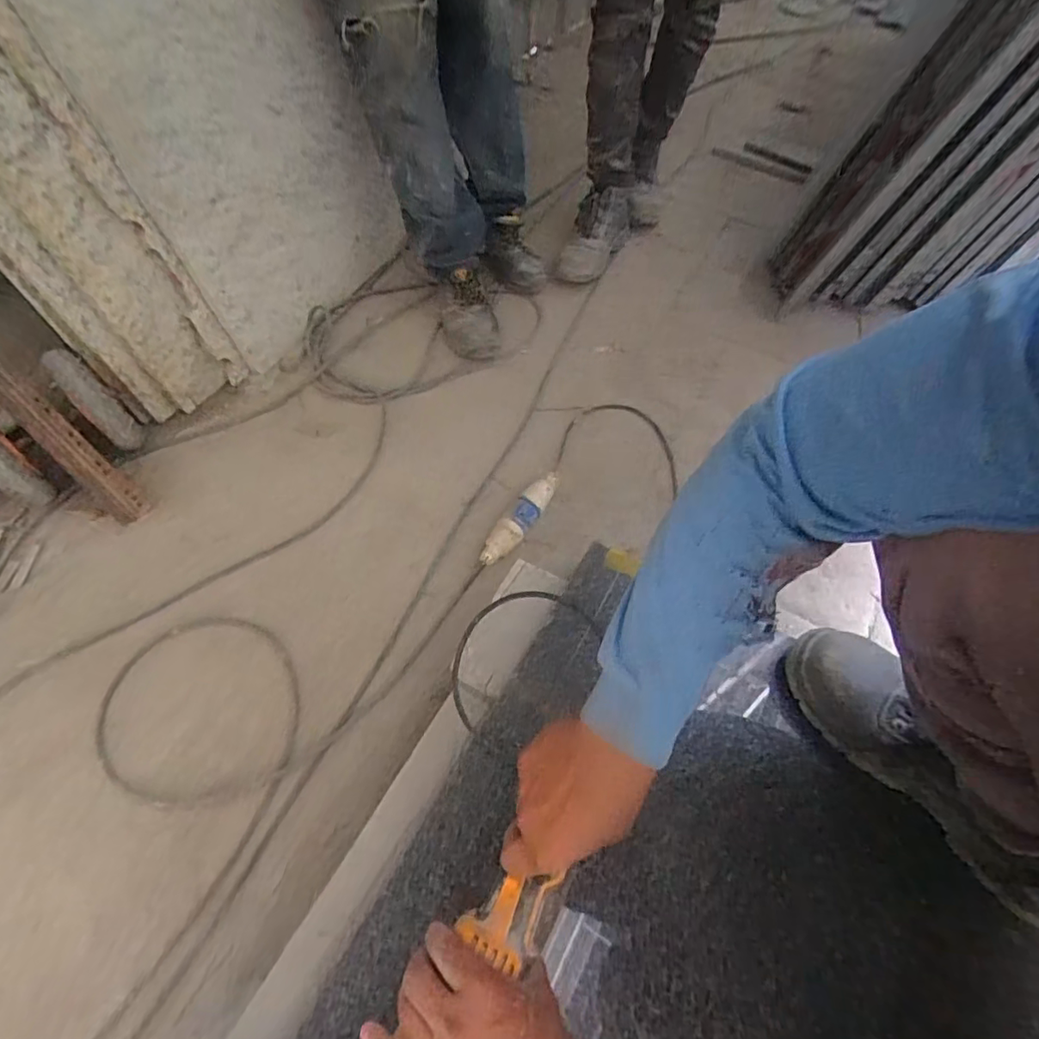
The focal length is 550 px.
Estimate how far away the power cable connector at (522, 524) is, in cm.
90.5
